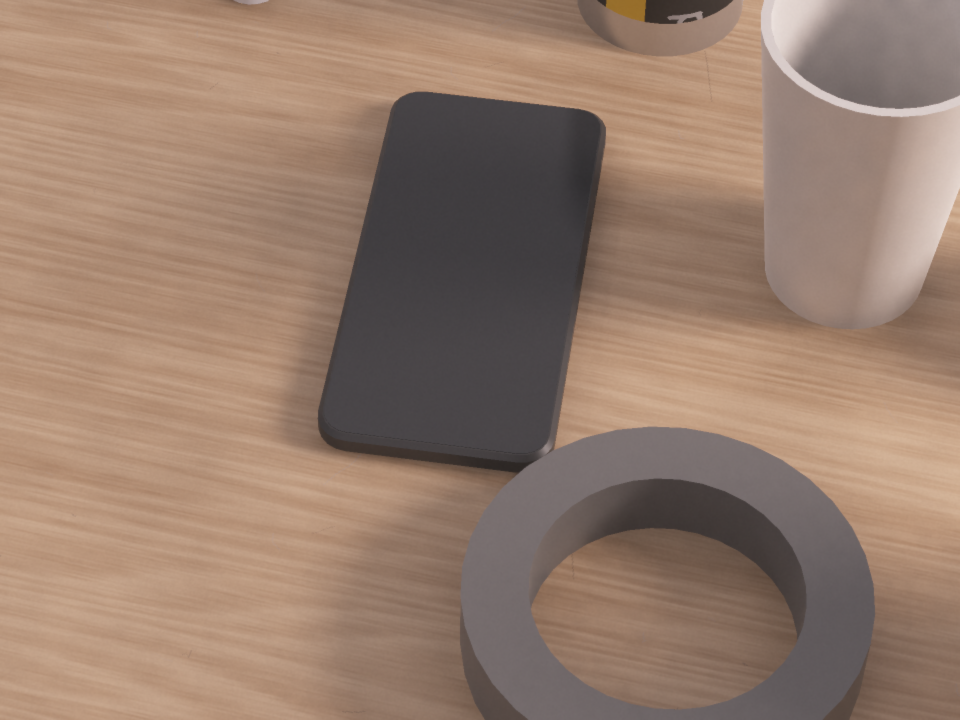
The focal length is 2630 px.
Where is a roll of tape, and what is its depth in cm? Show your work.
Location: (664, 496)
Edges: (462, 573), (869, 573)
Size in pixels = 869 - 462 = 407 px
Actual size ≈ 11.2 cm
Distance from the camera = focal length · actual size / size in pixels = 2630 · 11.2 / 407 = 72.4 cm
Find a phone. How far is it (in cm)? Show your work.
Location: (465, 283)
Edges: (354, 261), (578, 299)
Size in pixels = √((578 - 354)² + (299 - 261)²) = 227 px
Actual size ≈ 7.0 cm
Distance from the camera = focal length · actual size / size in pixels = 2630 · 7.0 / 227 = 81.1 cm
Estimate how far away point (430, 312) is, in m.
0.80
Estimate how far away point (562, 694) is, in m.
0.70
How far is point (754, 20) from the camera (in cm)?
89.6
